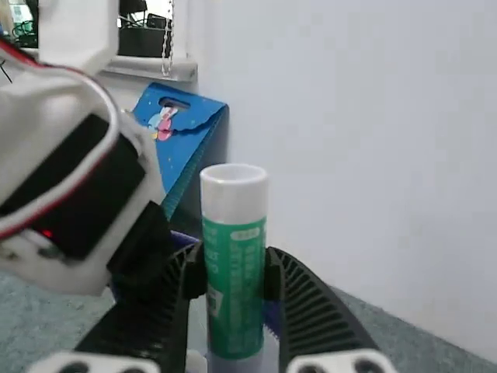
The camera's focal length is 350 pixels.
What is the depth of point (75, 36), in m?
0.11
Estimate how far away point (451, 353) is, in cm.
38.3
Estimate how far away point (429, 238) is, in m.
0.39
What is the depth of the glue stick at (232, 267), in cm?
10.9
